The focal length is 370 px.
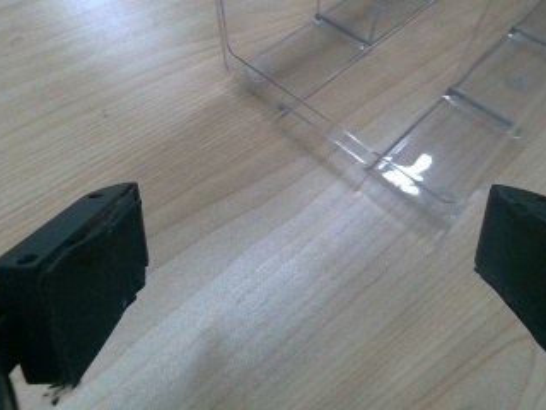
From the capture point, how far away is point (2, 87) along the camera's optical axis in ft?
0.690

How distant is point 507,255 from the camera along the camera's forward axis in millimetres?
84

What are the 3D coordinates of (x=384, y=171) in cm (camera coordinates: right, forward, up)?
(5.5, 17.9, 1.6)

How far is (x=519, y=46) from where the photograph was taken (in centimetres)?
22.7

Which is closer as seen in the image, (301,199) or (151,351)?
(151,351)

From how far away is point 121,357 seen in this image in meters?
0.139

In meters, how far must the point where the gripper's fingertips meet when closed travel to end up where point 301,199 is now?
0.065

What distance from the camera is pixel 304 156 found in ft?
0.605

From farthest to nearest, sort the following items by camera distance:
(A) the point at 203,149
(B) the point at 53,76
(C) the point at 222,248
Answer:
1. (B) the point at 53,76
2. (A) the point at 203,149
3. (C) the point at 222,248

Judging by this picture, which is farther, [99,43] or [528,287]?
[99,43]

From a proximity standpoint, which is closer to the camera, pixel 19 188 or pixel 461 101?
pixel 19 188

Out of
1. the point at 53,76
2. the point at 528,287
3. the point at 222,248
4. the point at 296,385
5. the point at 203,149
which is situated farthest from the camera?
the point at 53,76

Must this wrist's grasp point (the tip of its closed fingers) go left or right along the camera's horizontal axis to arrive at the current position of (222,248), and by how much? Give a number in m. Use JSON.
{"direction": "left", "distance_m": 0.031}

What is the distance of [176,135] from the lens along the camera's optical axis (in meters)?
0.192

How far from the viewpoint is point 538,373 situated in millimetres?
133

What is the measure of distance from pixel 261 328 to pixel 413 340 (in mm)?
59

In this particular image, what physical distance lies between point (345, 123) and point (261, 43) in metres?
0.079

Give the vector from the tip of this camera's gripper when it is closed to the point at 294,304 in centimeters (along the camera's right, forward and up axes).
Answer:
(-0.1, 4.0, -4.4)

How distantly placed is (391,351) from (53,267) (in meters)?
0.120

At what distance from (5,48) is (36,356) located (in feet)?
0.766

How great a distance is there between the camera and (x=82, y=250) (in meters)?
0.071

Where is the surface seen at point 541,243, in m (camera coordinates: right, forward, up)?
(0.056, 0.074, -0.008)

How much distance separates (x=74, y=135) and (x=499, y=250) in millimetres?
194

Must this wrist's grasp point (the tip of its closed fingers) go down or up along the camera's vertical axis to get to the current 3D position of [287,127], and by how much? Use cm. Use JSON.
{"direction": "up", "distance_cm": 3.6}

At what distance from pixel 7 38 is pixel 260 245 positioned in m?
0.209

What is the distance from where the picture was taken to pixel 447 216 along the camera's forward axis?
167 mm

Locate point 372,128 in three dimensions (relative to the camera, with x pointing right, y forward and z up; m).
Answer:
(0.053, 0.193, 0.040)
